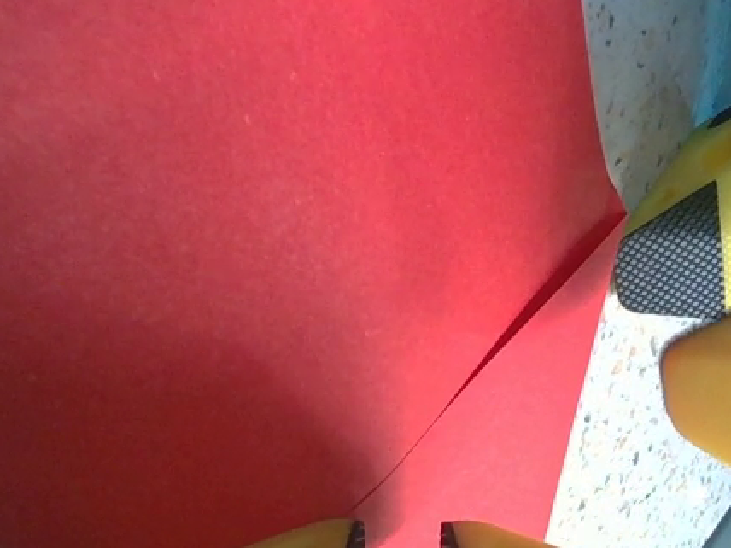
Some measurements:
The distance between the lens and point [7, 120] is 0.05 m.
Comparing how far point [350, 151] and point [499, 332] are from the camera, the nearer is point [350, 151].
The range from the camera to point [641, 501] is 0.17 m.
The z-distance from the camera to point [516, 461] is 0.12 m.
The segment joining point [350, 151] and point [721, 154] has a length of 0.08 m.
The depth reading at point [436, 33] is 0.08 m.
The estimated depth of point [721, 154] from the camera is 0.12 m.
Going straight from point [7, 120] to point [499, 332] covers 0.08 m.
